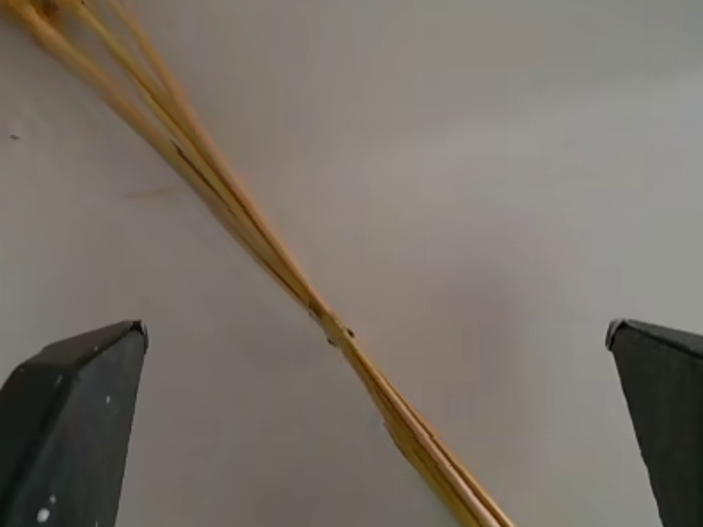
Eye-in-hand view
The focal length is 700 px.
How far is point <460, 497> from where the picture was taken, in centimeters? About 13.1cm.
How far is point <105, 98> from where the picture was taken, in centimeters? About 14.2cm.
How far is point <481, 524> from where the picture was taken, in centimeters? About 13.0cm.
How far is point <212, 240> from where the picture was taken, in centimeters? About 13.8cm.
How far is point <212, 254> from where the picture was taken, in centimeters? About 13.7cm.
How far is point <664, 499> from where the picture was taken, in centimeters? About 9.0cm.
